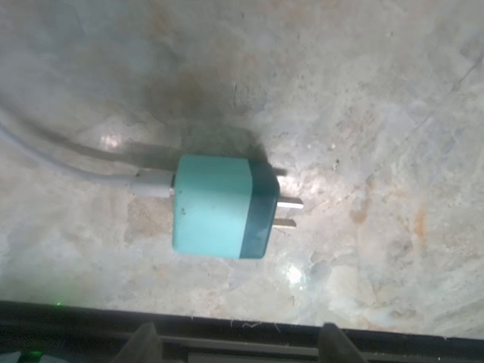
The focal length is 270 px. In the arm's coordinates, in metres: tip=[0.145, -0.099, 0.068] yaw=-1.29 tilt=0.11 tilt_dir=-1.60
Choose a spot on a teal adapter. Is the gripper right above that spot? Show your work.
Teal adapter: at (219, 207)
Where the gripper would land: (228, 247)
Offset right in the picture ≈ -0.004 m
Offset up in the picture ≈ 0.023 m
Picture right, in the arm's axes = (cos(yaw), sin(yaw)) = (cos(-1.29), sin(-1.29)) = (0.277, -0.961)
Picture up, in the arm's axes = (-sin(yaw), cos(yaw)) = (0.961, 0.277)
Move = offset right * picture right + offset up * picture up = -0.004 * (0.277, -0.961) + 0.023 * (0.961, 0.277) = (0.021, 0.010) m
New position = tip + move = (0.145, -0.099) + (0.021, 0.010) = (0.166, -0.089) m
Distance to move = sqrt(0.021^2 + 0.010^2) = 0.023 m
Lined up (within 0.02 m)? 0.023 >= 0.02, so no
